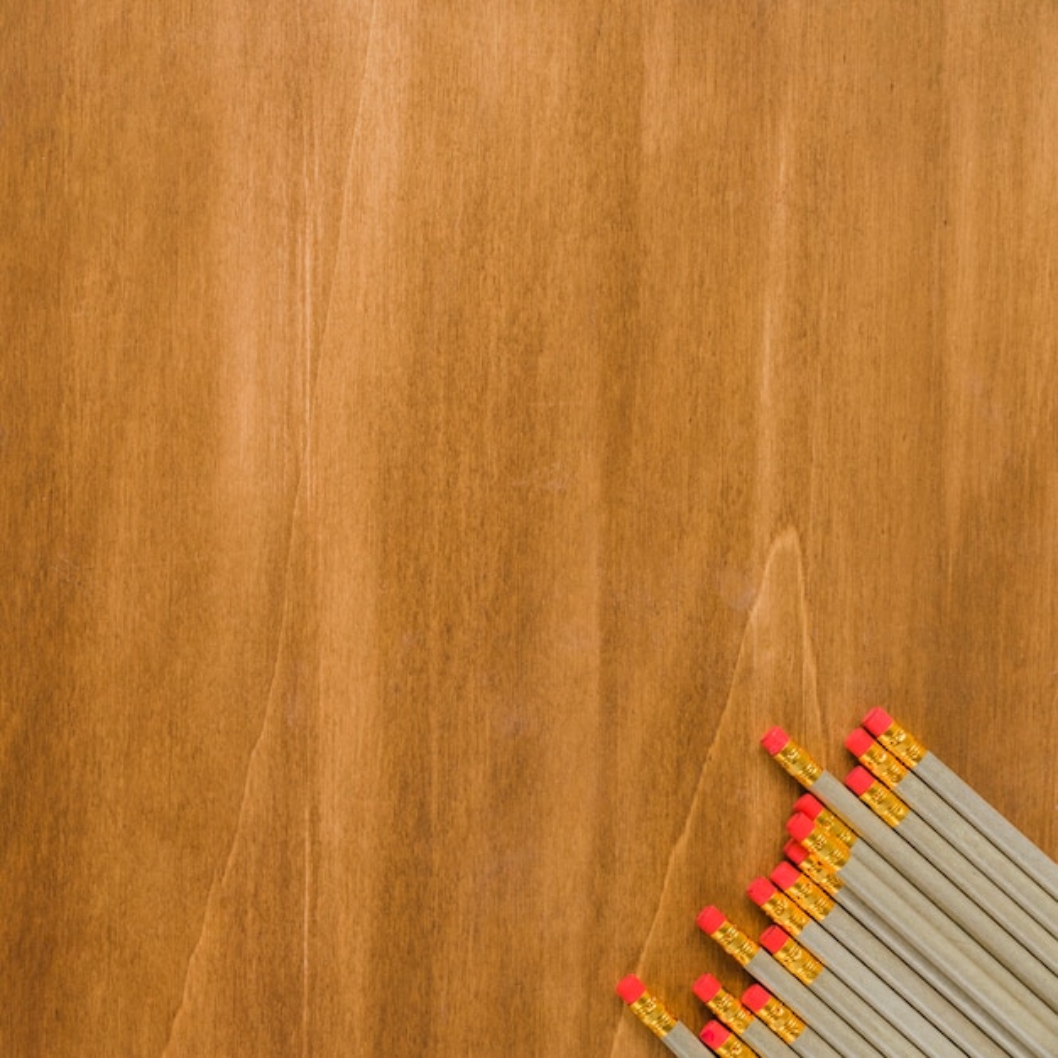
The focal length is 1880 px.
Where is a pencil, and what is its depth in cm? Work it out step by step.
Pixel: (884, 964)
Endpoints: (774, 869), (1001, 1057)
Apparent size = sqrt((1001 - 774)**2 + (1057 - 869)**2) = 295 px
True size ~ 8.3 cm
Depth = focal length * true size / apparent size = 1880 * 8.3 / 295 = 52.9 cm
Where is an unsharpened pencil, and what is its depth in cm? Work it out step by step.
Pixel: (659, 1018)
Endpoints: (619, 981), (702, 1057)
Apparent size = sqrt((702 - 619)**2 + (1057 - 981)**2) = 113 px
True size ~ 3.2 cm
Depth = focal length * true size / apparent size = 1880 * 3.2 / 113 = 53.2 cm
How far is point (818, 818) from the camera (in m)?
0.538
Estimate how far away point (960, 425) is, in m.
0.549
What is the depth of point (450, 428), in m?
0.539
